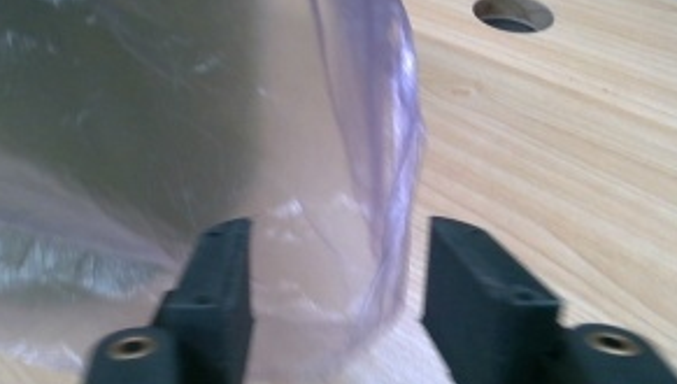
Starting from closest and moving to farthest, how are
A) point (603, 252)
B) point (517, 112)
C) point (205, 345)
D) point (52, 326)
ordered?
point (205, 345) → point (52, 326) → point (603, 252) → point (517, 112)

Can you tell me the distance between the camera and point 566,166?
241mm

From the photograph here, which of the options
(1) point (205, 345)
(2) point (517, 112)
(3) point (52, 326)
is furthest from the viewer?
(2) point (517, 112)

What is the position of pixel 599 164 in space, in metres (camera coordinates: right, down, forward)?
(0.119, -0.012, 0.243)

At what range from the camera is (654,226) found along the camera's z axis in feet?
0.717

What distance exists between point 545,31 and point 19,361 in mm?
324

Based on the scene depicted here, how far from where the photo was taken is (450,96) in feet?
0.899

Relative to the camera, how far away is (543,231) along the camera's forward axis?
21.4 centimetres

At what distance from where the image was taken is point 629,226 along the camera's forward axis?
218 millimetres

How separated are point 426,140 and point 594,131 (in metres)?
0.083

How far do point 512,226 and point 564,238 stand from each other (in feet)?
0.066

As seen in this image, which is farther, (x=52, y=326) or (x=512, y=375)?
(x=52, y=326)

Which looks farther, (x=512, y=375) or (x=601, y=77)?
(x=601, y=77)

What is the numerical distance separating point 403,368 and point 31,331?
0.428 ft

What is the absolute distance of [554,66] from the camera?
0.297 meters

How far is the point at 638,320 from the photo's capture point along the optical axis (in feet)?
0.615

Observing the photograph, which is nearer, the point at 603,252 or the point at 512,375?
the point at 512,375

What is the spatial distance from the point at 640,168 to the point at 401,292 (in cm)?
13.4

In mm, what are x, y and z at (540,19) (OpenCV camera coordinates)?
(128, -110, 340)

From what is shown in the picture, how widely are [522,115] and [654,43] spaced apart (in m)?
0.118

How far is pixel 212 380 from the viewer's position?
71mm

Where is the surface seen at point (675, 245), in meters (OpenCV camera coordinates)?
(0.134, 0.022, 0.212)

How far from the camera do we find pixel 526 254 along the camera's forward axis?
8.07 inches
